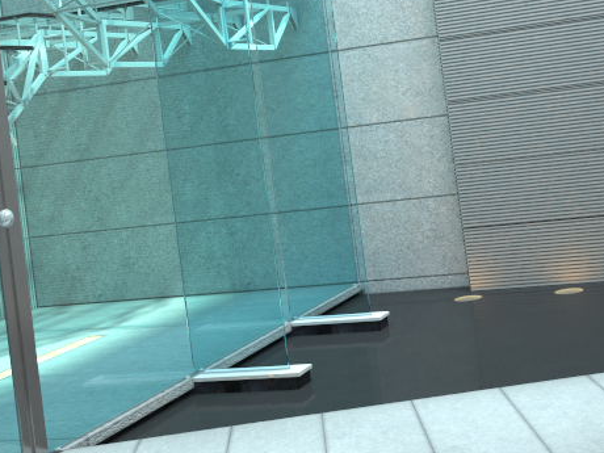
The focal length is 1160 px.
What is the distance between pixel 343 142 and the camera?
506 cm

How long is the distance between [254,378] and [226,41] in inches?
47.5

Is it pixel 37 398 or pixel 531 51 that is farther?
pixel 531 51

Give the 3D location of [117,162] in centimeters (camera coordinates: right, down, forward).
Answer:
(-63, -22, 400)

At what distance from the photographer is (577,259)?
5.52 meters

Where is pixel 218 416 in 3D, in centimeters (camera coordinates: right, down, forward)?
(-27, 62, 396)

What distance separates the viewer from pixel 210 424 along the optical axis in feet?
12.7

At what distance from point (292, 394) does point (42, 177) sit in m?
1.18

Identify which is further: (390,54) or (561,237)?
(390,54)

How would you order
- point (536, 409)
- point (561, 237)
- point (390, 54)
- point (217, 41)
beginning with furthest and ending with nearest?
point (390, 54), point (561, 237), point (217, 41), point (536, 409)

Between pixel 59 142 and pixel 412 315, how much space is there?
7.08ft

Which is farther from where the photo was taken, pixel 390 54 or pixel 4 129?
pixel 390 54

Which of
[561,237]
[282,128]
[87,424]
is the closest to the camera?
[87,424]

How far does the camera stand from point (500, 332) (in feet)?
15.3

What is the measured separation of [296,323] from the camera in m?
5.19

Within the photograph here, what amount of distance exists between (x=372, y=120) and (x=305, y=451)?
9.97 feet

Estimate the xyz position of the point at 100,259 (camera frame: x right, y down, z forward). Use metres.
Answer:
(-0.65, 0.10, 3.86)

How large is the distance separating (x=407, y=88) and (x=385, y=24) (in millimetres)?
352

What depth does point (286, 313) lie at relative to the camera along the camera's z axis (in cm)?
523

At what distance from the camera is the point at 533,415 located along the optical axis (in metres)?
3.22

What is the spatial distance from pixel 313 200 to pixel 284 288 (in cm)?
41

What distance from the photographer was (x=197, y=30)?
421 cm

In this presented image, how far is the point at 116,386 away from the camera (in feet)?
12.8
